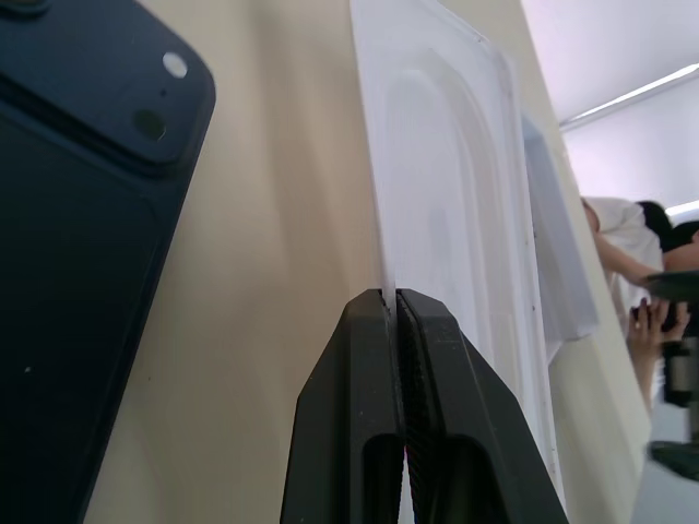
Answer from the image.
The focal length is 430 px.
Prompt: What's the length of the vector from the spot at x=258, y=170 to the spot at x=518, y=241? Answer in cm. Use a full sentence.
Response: The distance separating the spot at x=258, y=170 and the spot at x=518, y=241 is roughly 11.8 cm.

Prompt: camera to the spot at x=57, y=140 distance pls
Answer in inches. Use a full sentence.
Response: In camera coordinates, the spot at x=57, y=140 has a depth of 3.5 in.

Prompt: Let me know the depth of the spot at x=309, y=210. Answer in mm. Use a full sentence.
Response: The spot at x=309, y=210 has a depth from the camera of 161 mm.

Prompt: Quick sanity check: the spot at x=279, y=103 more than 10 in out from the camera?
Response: no

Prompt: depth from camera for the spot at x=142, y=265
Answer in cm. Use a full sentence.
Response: The camera sees the spot at x=142, y=265 at a depth of 9.6 cm.

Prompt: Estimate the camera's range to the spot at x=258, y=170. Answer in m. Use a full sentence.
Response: The depth of the spot at x=258, y=170 is 0.145 m.

